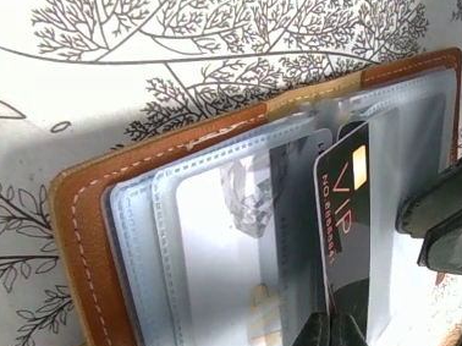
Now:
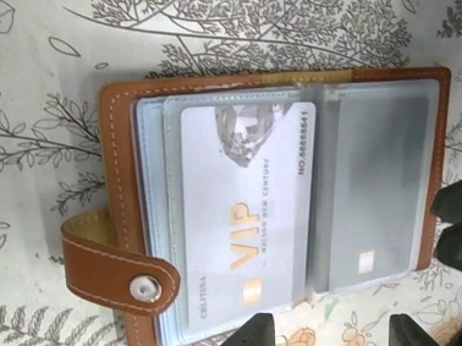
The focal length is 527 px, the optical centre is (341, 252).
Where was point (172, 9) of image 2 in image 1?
[155, 24]
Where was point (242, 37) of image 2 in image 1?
[248, 52]
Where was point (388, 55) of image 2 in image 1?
[406, 50]
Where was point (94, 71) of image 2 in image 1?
[50, 137]
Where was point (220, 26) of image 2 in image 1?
[220, 40]
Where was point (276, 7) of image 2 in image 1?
[287, 5]
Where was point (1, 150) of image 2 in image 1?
out of view
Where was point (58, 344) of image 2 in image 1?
out of view
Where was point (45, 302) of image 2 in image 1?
out of view
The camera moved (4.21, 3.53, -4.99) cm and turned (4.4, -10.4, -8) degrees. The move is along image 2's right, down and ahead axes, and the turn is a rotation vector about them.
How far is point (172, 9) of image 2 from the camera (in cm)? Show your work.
Match in image 1: (155, 24)
Lens distortion: small
Without the rotation = (155, 24) rotated by (-4.4, 10.4, 8) degrees = (289, 63)
Shift in x = 289 - 172 = 117 px
Pixels from centre = 289 - 341 = -52 px
Depth = (focal length × move right - pixels from centre × move ahead) / shift = (527 × 4.21 - (-52) × (-4.99)) / 117 = (2218.67 - 259.48) / 117 = 1959.19 / 117 = 16.7 cm
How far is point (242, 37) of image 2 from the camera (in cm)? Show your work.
Match in image 1: (248, 52)
Lens distortion: small
Without the rotation = (248, 52) rotated by (-4.4, 10.4, 8) degrees = (370, 95)
Shift in x = 370 - 242 = 128 px
Pixels from centre = 370 - 341 = 29 px
Depth = (focal length × move right - pixels from centre × move ahead) / shift = (527 × 4.21 - 29 × (-4.99)) / 128 = (2218.67 - (-144.71)) / 128 = 2363.38 / 128 = 18.5 cm
